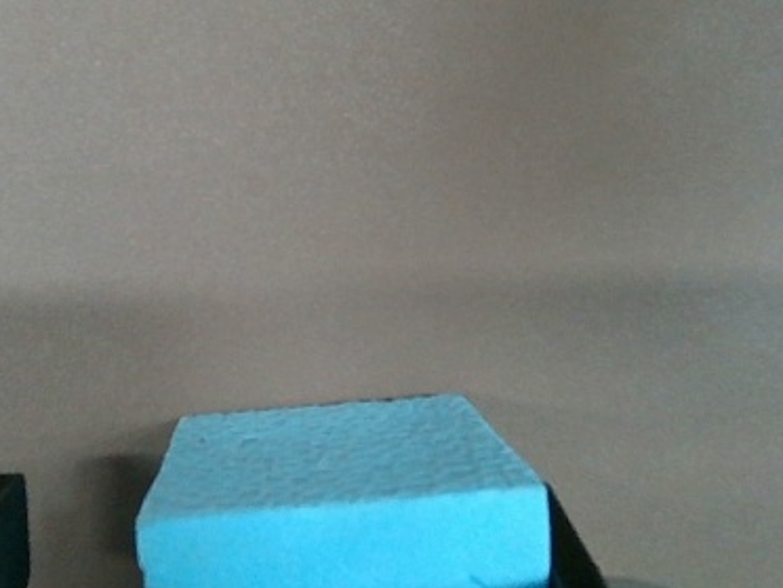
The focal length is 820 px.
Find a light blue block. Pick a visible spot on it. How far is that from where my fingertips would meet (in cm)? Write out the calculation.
Where the fingertips would meet: pixel (268, 522), depth ≈ 16.4 cm
Light blue block: pixel (348, 557), depth ≈ 11.4 cm
Ahead = object depth − fingertip depth = 11.4 − 16.4 = -5.0 cm
Right of the fingertips ≈ 1.4 cm
Down from the fingertips ≈ -1.4 cm
Straight-line distance = √(ahead² + right² + down²) = √((-5.0)² + 1.4² + (-1.4)²) = 5.4 cm
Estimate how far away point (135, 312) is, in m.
0.165
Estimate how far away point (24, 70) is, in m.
0.162
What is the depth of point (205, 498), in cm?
11.9
